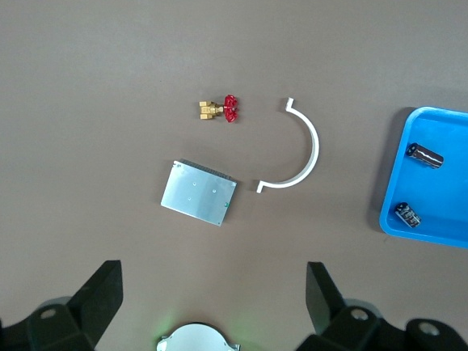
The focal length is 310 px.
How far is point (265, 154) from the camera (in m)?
0.64
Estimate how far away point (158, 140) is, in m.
0.65
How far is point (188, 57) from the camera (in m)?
0.61
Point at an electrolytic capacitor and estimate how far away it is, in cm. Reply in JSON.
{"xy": [415, 150], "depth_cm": 60.5}
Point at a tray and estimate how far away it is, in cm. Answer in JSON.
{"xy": [440, 193], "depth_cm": 64.3}
